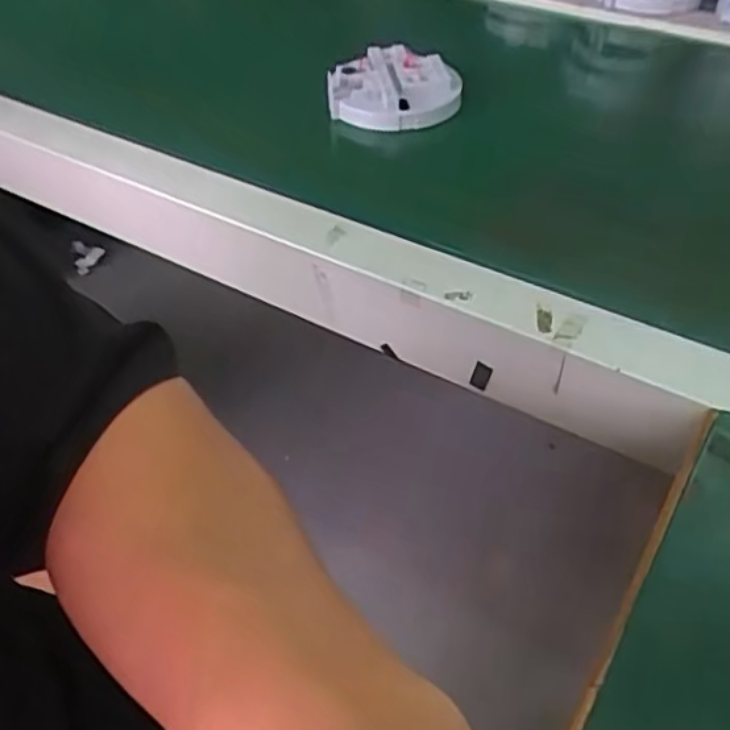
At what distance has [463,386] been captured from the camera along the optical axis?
1.440 ft

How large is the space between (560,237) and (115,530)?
2.444 feet

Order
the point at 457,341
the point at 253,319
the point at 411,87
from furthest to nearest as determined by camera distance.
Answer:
the point at 411,87, the point at 253,319, the point at 457,341

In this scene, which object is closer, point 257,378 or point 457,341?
point 457,341

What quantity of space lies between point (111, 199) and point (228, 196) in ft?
0.34

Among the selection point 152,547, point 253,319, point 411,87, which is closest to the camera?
point 152,547

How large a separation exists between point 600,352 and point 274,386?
0.801 feet

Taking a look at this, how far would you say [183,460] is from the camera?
246mm

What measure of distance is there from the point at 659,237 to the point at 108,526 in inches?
30.55

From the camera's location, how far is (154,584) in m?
0.20

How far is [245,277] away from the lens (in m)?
0.49

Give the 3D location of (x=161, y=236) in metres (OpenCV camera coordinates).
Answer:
(-0.144, -0.091, 0.521)

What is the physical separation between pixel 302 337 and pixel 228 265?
0.07 meters

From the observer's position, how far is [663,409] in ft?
1.20

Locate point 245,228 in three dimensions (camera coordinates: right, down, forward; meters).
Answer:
(-0.075, -0.086, 0.462)

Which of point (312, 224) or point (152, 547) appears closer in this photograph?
point (152, 547)

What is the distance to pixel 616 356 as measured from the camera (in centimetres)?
37.0

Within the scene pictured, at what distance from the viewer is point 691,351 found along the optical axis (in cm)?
36.2

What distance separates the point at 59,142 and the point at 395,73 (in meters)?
0.26

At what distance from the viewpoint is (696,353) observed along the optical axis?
36.0 centimetres

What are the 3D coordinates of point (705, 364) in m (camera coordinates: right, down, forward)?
(0.164, 0.000, 0.354)

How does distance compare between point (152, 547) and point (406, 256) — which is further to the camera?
point (406, 256)

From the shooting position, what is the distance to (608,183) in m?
0.74
